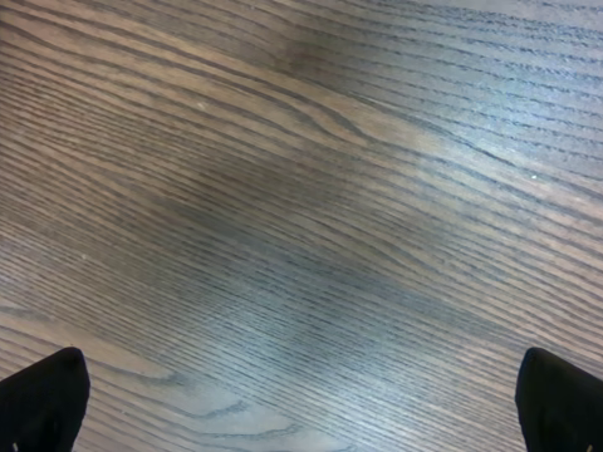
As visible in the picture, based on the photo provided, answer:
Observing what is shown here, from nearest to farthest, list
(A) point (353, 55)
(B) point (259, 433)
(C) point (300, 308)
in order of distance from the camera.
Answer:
(A) point (353, 55) → (C) point (300, 308) → (B) point (259, 433)

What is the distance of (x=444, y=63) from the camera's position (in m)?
0.17

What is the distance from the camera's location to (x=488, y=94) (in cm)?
16.5

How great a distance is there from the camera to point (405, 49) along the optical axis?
0.17 m

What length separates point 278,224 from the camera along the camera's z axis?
0.622 feet

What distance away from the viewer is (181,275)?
0.667 ft

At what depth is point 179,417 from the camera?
0.734 ft

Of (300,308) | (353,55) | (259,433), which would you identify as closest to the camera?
(353,55)

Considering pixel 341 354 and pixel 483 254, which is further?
pixel 341 354

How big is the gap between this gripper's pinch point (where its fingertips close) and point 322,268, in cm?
9.8

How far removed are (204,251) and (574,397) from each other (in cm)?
16.0

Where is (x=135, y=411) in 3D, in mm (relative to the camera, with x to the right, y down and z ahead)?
(-94, 105, 228)

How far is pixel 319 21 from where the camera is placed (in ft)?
0.55

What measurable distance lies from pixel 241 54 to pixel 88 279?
139 mm

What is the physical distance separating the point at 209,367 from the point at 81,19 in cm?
17.8

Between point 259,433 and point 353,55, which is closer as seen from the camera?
point 353,55

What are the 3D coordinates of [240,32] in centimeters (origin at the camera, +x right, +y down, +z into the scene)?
(-2.6, -8.3, 17.4)

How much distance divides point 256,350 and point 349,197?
91 mm

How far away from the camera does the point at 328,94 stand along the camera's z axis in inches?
6.85

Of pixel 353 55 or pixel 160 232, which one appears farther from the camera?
pixel 160 232

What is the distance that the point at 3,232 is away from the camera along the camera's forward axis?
0.702 ft

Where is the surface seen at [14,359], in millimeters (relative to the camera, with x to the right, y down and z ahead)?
(-167, 78, 233)

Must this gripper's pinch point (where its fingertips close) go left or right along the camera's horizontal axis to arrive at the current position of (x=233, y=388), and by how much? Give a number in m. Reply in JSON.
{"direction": "left", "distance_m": 0.034}

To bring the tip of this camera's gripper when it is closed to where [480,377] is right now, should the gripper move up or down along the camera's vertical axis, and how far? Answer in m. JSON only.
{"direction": "down", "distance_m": 0.037}

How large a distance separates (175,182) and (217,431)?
0.14 meters

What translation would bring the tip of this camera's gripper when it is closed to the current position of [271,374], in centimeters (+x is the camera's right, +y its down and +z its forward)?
(-1.3, 4.2, 11.3)

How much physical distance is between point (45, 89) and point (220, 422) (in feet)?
0.63
